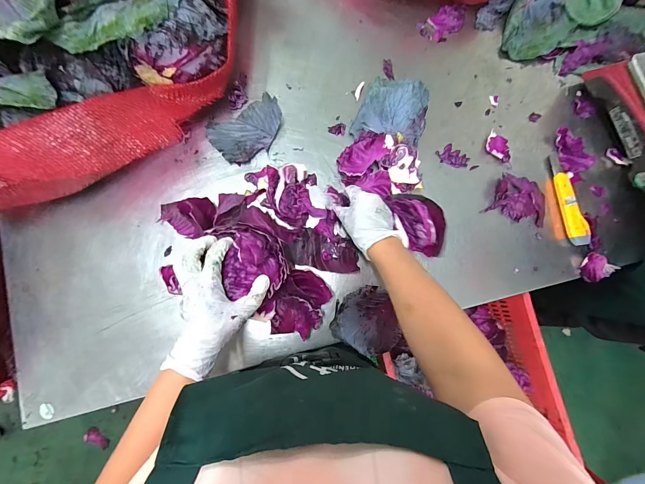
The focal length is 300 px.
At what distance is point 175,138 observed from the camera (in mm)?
475

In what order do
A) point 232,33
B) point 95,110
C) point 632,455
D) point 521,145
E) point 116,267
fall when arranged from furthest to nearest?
point 632,455 → point 521,145 → point 116,267 → point 232,33 → point 95,110

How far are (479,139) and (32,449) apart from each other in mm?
1890

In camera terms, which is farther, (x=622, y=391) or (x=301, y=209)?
(x=622, y=391)

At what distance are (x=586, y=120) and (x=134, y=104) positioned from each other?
2.692ft

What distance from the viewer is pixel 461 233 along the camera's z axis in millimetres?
562

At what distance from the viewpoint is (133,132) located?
44.5cm

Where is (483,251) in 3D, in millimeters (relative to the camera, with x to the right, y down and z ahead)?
(297, 18, 560)

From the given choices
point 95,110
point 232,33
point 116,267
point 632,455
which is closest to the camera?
point 95,110

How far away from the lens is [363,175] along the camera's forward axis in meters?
0.554

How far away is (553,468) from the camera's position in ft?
0.719

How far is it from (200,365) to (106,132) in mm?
347

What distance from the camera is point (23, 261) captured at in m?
0.515

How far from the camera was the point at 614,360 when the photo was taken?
121.3cm

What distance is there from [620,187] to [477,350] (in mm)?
531

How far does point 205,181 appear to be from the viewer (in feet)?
1.817

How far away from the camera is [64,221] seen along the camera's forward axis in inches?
20.81

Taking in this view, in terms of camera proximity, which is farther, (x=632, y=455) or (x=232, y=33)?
(x=632, y=455)

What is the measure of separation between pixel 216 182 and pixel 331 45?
350mm

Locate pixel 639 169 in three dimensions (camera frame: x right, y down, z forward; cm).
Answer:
(57.5, -13.1, 54.9)

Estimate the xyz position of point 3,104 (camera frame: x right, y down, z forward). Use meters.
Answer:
(-0.415, -0.179, 0.394)

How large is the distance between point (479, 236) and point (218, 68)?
20.95 inches
